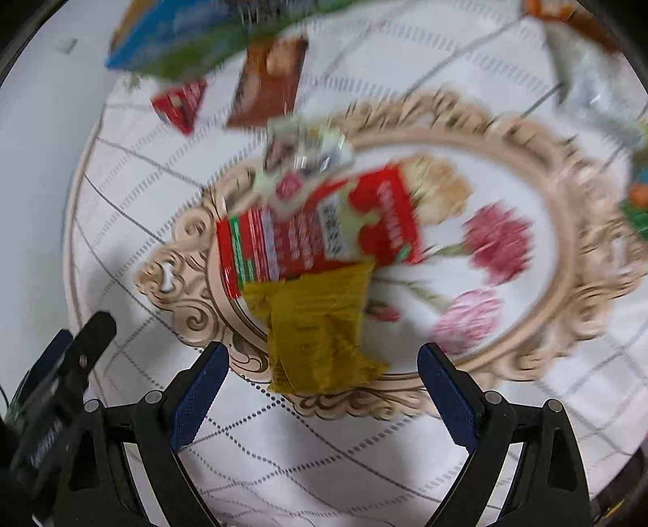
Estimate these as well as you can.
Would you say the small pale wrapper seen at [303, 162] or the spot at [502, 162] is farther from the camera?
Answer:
The small pale wrapper seen at [303, 162].
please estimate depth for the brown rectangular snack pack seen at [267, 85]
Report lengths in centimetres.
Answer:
16.2 cm.
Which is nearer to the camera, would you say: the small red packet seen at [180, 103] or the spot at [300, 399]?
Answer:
The spot at [300, 399].
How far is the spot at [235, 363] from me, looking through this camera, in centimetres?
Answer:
17.5 cm.
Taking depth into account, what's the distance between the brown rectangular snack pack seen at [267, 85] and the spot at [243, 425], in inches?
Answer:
10.9 in.
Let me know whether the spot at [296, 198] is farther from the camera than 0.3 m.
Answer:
No.
